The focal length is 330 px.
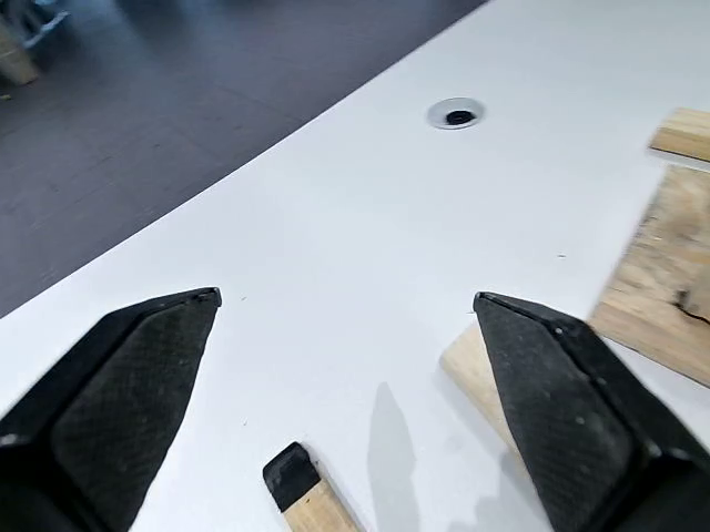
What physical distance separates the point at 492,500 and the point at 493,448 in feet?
0.077

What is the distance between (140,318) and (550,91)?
44.4 centimetres

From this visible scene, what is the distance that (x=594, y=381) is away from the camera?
56 millimetres

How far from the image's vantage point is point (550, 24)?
455 mm

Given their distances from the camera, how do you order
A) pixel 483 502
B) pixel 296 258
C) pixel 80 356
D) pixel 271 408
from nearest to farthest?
1. pixel 80 356
2. pixel 483 502
3. pixel 271 408
4. pixel 296 258

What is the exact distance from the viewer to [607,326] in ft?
0.615

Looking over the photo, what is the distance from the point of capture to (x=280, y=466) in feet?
0.591

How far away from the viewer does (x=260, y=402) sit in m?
0.215

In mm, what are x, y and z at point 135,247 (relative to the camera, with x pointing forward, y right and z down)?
(331, -216, -35)

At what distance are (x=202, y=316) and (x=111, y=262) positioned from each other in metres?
0.307

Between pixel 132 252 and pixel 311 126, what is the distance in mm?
242

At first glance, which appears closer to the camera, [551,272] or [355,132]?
[551,272]

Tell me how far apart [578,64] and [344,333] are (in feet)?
1.367

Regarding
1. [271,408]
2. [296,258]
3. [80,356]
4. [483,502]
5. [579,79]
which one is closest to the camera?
[80,356]

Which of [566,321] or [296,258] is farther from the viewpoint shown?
[296,258]

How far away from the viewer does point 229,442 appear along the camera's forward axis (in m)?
0.204

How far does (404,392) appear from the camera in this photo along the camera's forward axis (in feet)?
0.661

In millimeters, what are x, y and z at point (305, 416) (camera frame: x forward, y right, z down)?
(205, -31, 81)

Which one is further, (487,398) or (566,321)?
(487,398)

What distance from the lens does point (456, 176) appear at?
310 mm

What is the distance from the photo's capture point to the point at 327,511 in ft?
0.541

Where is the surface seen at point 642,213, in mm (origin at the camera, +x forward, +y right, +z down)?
(244, 209, -51)

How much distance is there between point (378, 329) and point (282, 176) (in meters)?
0.217
